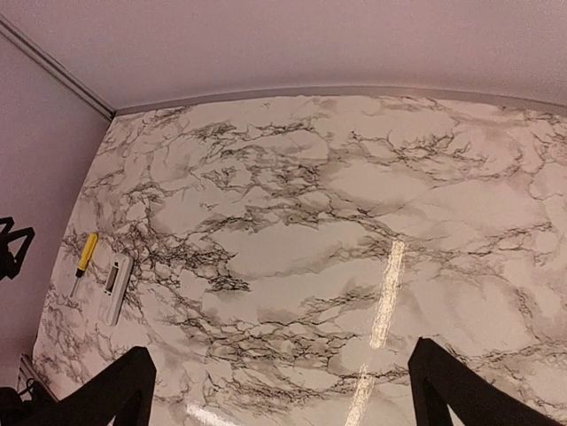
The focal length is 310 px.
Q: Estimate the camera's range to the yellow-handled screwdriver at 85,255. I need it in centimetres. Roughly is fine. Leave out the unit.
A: 55
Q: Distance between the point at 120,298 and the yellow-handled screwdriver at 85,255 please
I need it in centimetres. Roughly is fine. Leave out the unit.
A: 16
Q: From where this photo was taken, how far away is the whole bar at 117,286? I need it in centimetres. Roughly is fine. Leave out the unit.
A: 47
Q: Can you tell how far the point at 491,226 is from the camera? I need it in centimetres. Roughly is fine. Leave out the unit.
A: 31
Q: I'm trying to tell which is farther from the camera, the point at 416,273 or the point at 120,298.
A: point at 120,298
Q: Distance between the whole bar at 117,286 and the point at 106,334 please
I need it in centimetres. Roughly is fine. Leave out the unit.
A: 10
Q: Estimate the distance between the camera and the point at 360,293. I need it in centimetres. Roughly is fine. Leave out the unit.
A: 34
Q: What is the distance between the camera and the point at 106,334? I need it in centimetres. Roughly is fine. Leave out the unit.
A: 47
